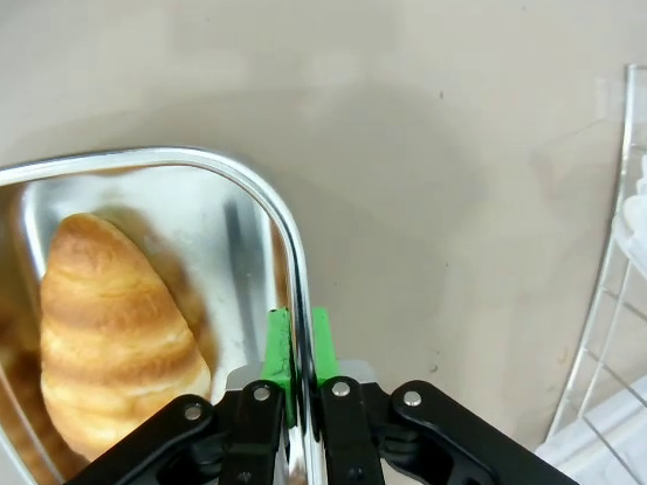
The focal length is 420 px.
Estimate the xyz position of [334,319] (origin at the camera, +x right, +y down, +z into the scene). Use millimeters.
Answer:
(5, 33, 181)

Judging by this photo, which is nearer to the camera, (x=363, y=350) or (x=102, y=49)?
(x=102, y=49)

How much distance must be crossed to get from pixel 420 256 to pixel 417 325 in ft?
0.11

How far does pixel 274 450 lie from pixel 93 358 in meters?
0.09

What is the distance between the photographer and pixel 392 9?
0.450 ft

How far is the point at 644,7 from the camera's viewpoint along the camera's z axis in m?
0.14

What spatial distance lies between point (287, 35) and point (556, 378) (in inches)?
8.75

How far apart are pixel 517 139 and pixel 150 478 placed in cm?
17.1

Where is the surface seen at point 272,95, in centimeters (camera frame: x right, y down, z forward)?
(-1.8, -5.2, 14.5)

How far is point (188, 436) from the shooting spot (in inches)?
3.52

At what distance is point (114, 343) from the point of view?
134mm

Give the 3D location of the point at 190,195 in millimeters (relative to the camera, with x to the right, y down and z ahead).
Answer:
(-49, -17, 152)

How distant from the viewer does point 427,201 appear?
0.17m

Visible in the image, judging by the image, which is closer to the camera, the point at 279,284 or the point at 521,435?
the point at 279,284

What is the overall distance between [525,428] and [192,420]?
0.22 m

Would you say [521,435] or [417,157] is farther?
[521,435]

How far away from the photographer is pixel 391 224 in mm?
168

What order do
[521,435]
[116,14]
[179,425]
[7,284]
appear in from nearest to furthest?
[179,425] → [116,14] → [7,284] → [521,435]

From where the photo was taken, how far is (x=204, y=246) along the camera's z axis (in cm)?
15.9

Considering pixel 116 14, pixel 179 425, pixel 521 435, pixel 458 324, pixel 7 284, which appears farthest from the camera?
pixel 521 435

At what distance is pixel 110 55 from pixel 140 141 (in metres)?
0.04

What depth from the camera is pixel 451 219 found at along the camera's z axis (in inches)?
6.66

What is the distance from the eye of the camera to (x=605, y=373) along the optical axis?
0.22 metres
